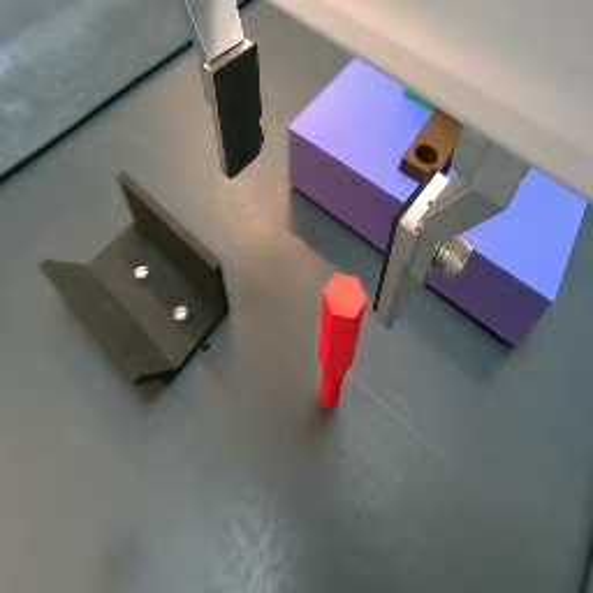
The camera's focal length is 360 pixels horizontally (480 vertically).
how far away is the red peg at (x=337, y=343) from the camera in this shot Answer: around 201 mm
Which sits further from the lens, the spot at (x=24, y=105) or the spot at (x=33, y=313)? Answer: the spot at (x=24, y=105)
Range to the spot at (x=485, y=56)? Answer: around 62 mm
Need depth of the spot at (x=323, y=167) from the camera. Answer: around 321 mm
Distance between the spot at (x=485, y=56) and the red peg at (x=337, y=343) please Answer: around 148 mm
